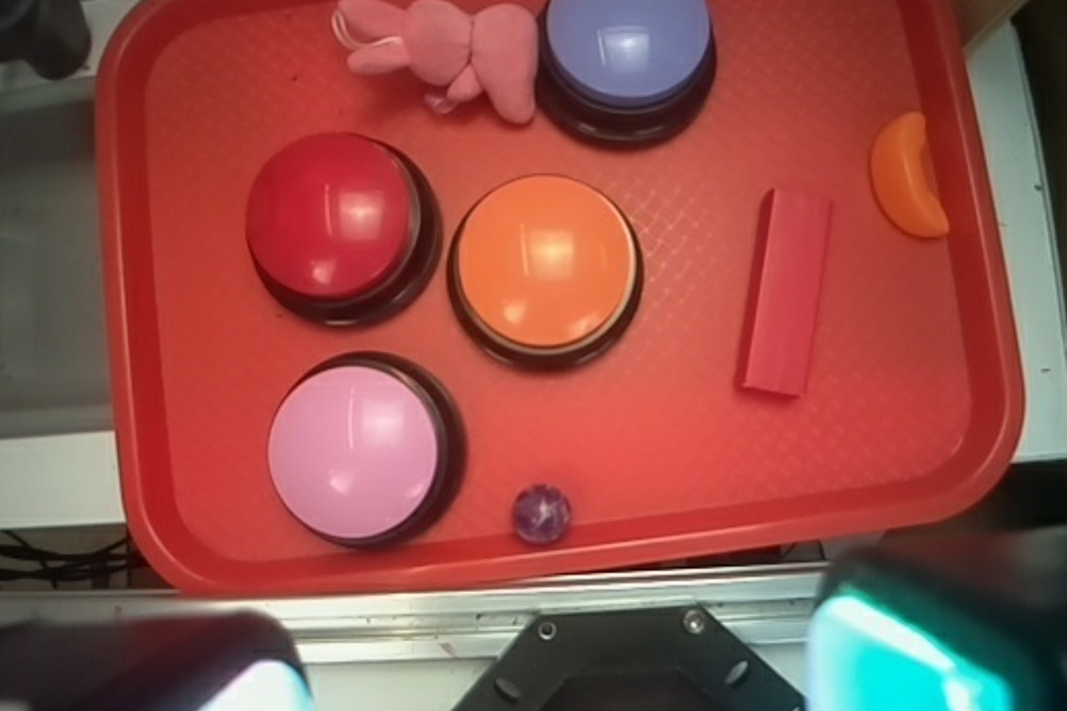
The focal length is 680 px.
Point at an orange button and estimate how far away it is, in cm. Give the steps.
Pixel: (546, 266)
Endpoints: (452, 267), (639, 267)
Apparent span = 639 - 452 = 187 px
Physical span ≈ 7.8 cm
Depth = focal length · physical span / apparent span = 680 · 7.8 / 187 = 28.4 cm
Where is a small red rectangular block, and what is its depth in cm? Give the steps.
Pixel: (789, 293)
Endpoints: (773, 392), (801, 194)
Apparent span = √((801 - 773)² + (392 - 194)²) = 200 px
Physical span ≈ 8.8 cm
Depth = focal length · physical span / apparent span = 680 · 8.8 / 200 = 29.9 cm
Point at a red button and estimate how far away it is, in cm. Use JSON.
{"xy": [338, 215], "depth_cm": 28.1}
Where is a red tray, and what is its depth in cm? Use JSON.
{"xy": [188, 137], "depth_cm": 31.6}
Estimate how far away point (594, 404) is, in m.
0.306
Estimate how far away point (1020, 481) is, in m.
0.313
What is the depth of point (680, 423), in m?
0.305
